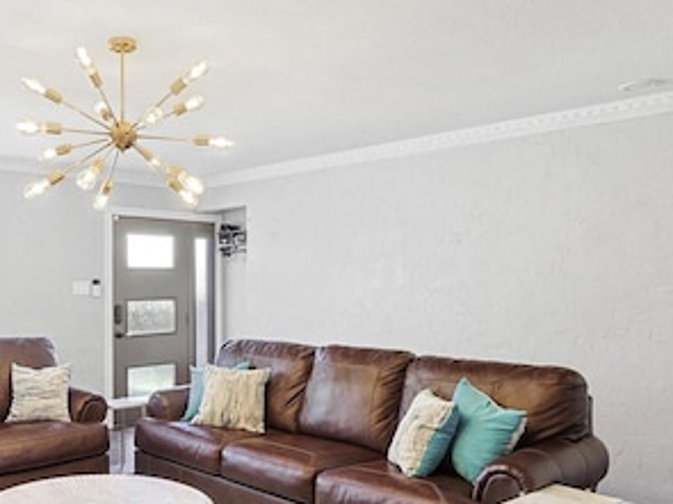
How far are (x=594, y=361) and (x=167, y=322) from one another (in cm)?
383

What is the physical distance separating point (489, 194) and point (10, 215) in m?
3.75

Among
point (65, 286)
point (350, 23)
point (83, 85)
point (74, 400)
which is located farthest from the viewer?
point (65, 286)

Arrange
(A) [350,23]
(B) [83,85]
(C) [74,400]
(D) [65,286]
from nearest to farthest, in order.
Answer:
(A) [350,23] → (B) [83,85] → (C) [74,400] → (D) [65,286]

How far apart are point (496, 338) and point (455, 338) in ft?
0.99

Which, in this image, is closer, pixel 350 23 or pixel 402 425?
pixel 350 23

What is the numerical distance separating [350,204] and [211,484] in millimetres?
2722

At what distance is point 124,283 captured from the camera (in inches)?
244

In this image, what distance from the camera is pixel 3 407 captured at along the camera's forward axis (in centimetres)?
408

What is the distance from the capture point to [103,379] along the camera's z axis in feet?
19.7

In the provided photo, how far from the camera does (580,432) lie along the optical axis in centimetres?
345

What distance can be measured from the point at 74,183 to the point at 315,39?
11.6ft

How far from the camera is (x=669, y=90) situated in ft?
13.7

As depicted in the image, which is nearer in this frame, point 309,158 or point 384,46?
point 384,46

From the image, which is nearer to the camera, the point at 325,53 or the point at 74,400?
the point at 325,53

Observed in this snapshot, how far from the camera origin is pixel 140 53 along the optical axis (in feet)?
9.83

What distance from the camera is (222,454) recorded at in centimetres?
366

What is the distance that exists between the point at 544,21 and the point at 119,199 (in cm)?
428

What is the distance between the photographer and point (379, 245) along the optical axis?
5491 mm

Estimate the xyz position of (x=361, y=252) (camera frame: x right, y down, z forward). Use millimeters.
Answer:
(160, 8, 5596)

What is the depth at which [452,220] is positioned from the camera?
16.8ft

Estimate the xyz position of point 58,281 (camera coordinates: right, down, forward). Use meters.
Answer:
(-2.45, 0.26, 5.67)

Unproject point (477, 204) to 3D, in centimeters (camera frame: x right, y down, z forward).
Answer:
(92, -32, 500)
